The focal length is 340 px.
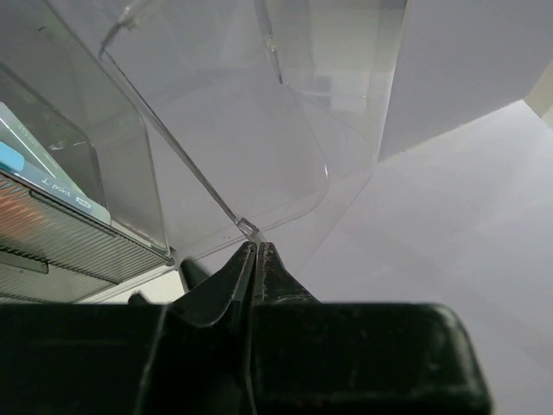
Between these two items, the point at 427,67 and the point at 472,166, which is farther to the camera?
the point at 472,166

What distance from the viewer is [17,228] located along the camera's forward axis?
0.621 feet

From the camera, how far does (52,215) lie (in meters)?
0.191

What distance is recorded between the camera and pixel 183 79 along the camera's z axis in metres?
0.373

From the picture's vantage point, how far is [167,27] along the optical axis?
31.2 centimetres

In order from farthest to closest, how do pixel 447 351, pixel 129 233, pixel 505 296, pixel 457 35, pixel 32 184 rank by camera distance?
1. pixel 505 296
2. pixel 457 35
3. pixel 129 233
4. pixel 32 184
5. pixel 447 351

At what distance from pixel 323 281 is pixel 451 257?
0.274 metres

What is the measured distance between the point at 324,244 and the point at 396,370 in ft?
2.511

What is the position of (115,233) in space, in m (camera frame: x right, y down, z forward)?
(-0.106, 0.015, 0.233)

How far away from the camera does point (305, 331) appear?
33 mm

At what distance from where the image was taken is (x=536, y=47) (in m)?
0.623

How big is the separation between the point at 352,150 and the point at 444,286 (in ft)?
1.113

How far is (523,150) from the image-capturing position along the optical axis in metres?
0.751

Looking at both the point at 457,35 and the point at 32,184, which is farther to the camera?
the point at 457,35

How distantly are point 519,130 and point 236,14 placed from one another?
0.747 metres

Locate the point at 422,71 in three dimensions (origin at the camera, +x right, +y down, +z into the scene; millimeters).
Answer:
(260, -237, 572)

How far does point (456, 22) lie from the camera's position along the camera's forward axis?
0.499 m

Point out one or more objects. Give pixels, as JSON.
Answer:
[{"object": "pulled-out drawer", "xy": [216, 129]}]
